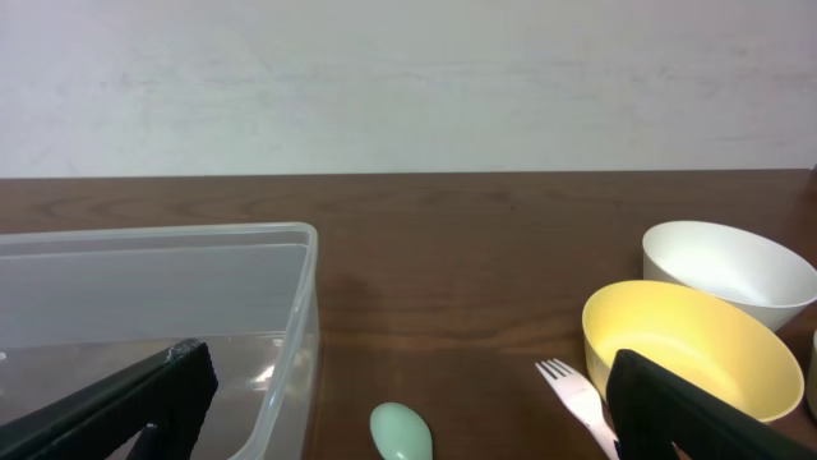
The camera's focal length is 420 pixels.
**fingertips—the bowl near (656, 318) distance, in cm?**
About 29.8 centimetres.

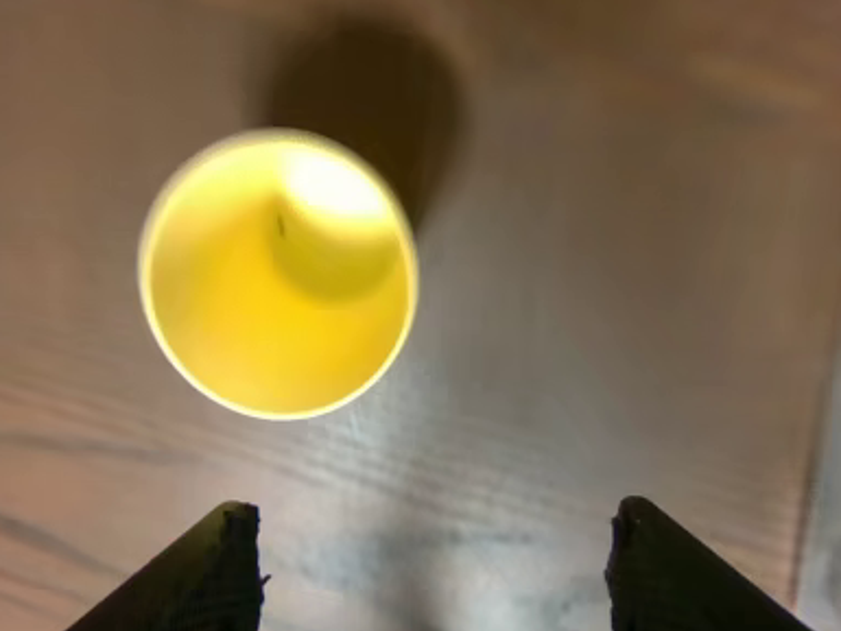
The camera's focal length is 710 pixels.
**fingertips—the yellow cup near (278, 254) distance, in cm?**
About 19.1 centimetres.

